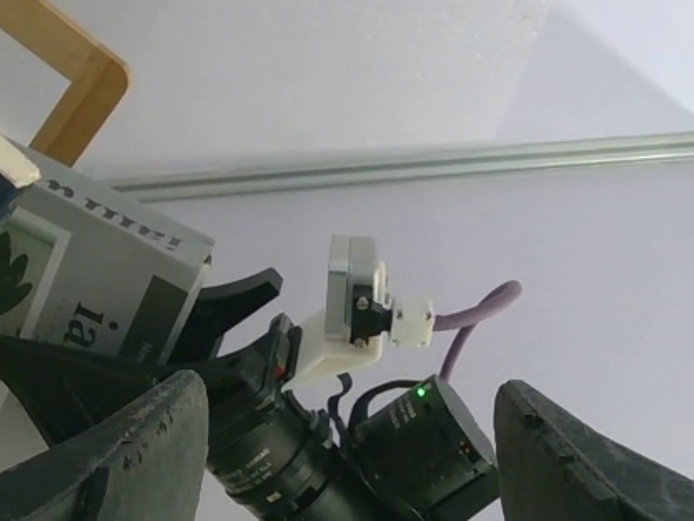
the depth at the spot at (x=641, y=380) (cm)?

93.9

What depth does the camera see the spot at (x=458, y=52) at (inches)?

28.8

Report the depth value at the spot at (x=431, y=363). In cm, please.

93.4

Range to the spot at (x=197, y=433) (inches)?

5.3

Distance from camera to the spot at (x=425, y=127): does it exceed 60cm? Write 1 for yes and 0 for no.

1

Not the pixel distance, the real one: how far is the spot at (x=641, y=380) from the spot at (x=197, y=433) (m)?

0.916

